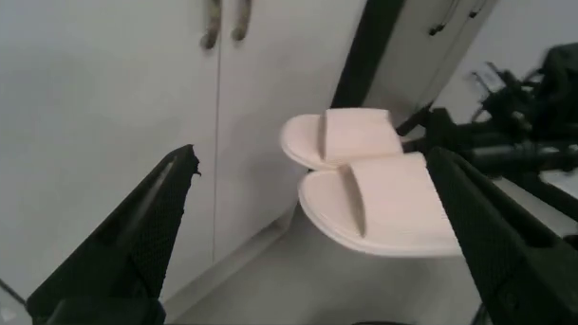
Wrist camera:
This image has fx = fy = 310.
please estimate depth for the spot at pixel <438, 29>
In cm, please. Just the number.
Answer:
90.6
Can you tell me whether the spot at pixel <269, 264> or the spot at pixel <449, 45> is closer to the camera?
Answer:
spot at pixel <269, 264>
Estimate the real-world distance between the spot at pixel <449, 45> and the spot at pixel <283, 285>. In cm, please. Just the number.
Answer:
99.1
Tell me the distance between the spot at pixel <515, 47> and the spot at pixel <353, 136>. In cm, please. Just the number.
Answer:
124.7
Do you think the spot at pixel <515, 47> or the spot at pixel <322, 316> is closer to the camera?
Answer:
spot at pixel <322, 316>
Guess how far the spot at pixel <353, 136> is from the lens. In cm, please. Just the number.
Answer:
36.5
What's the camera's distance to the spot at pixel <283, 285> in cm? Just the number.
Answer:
78.9
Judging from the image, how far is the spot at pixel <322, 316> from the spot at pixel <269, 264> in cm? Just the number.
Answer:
18.4
